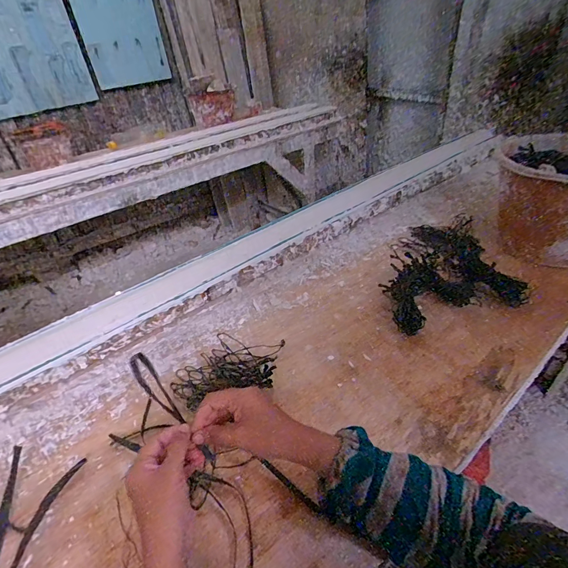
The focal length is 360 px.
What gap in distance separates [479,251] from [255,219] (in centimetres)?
194.8

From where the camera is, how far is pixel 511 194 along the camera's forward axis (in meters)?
0.71

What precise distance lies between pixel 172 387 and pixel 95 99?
2.08 metres

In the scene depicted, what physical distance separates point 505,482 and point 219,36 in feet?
8.26

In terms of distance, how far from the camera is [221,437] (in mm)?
388

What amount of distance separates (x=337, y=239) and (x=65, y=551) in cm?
70.3

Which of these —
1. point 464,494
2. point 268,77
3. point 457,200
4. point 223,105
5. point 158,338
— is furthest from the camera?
point 268,77

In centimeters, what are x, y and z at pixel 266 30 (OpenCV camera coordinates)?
(-11.0, -156.4, 221.2)

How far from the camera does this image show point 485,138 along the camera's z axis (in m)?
1.19

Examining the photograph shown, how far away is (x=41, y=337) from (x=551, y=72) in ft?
4.36

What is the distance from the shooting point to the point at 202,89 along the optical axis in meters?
1.73

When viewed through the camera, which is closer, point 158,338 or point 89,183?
point 158,338

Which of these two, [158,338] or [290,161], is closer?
[158,338]

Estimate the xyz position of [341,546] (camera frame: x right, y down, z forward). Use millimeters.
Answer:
(60, 272, 373)

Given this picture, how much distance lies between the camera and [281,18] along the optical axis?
2.11m

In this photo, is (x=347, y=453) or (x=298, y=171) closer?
(x=347, y=453)

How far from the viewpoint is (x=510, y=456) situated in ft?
4.05

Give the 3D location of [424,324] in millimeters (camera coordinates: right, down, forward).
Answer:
(243, 70, 617)

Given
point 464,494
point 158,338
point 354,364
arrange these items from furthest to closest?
1. point 158,338
2. point 354,364
3. point 464,494

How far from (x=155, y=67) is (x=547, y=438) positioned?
263.4 centimetres

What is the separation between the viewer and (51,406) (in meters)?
0.55

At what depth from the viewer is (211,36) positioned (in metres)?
2.04

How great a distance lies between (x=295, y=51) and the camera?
2138mm
